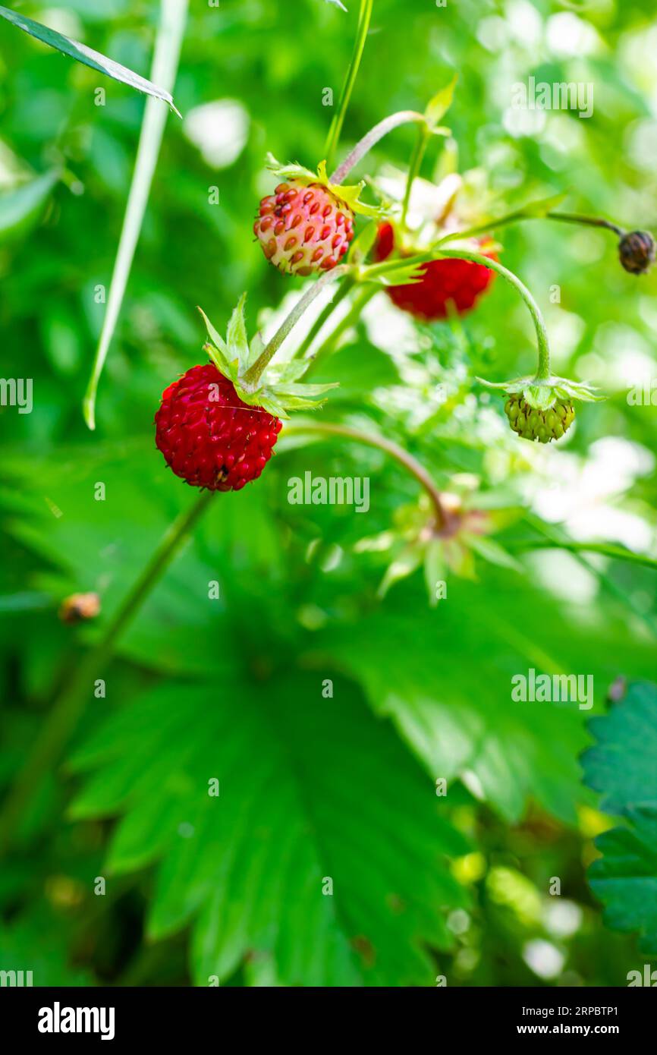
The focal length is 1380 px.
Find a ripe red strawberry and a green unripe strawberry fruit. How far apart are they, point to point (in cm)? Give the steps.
Ripe red strawberry: pixel (213, 432), depth ≈ 13.6 cm
Green unripe strawberry fruit: pixel (539, 419), depth ≈ 13.5 cm
Offset in the image plane ≈ 3.2 cm
Depth offset = 13.6 - 13.5 = 0.1 cm
Total distance = √(offset in the image plane² + depth offset²) = √(3.2² + 0.1²) = 3.2 cm
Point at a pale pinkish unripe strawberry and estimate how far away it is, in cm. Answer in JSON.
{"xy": [304, 228], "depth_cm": 13.2}
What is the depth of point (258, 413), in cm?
13.7
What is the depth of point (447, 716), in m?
0.204
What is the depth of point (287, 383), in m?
0.136
